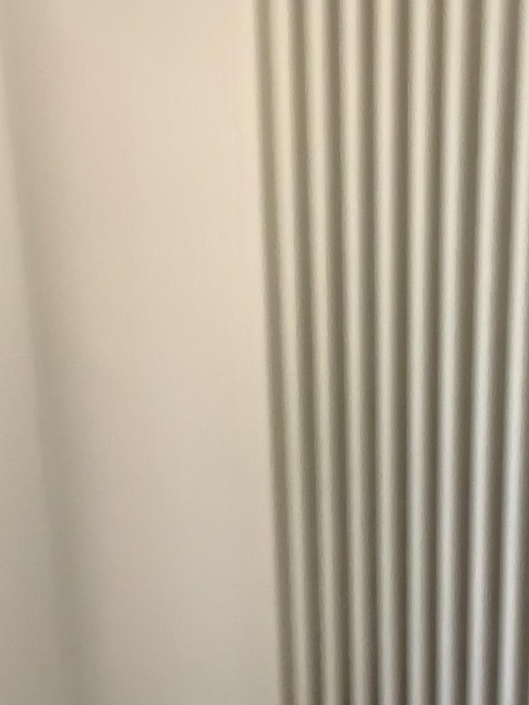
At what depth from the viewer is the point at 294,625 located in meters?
1.80

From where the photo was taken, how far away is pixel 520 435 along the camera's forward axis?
1579 millimetres

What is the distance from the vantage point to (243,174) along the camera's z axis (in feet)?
5.26

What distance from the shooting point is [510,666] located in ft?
5.56

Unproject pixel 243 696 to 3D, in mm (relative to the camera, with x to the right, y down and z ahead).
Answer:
(-36, 596, 1914)

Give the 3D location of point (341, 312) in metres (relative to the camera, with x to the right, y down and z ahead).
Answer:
(0.11, -0.06, 1.58)

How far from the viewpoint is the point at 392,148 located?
1466mm

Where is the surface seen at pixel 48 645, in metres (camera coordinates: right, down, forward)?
(-0.36, 0.48, 1.83)

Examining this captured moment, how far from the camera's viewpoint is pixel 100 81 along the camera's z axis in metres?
1.63

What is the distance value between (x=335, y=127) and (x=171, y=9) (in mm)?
308

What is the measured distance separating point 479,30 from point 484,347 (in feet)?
1.45

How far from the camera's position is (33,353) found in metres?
1.75

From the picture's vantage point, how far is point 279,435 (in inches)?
65.7

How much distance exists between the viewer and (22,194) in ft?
5.57
